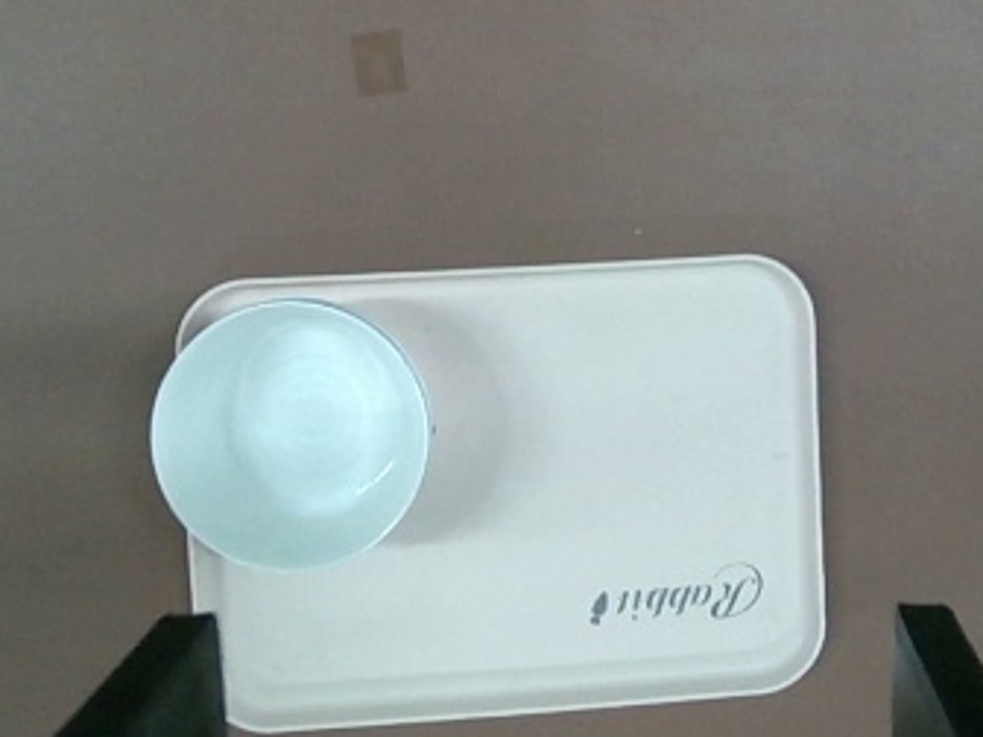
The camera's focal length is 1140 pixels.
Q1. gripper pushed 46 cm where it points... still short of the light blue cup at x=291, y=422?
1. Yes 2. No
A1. 2

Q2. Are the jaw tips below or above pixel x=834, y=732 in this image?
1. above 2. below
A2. 1

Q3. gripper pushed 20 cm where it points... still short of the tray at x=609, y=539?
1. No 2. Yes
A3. 2

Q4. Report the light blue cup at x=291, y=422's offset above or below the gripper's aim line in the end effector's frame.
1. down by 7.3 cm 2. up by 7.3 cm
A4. 1

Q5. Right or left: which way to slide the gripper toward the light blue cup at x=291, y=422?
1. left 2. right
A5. 1

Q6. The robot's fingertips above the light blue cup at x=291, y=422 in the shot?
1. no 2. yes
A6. 1

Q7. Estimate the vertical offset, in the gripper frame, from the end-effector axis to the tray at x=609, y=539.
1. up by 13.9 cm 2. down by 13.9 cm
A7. 2

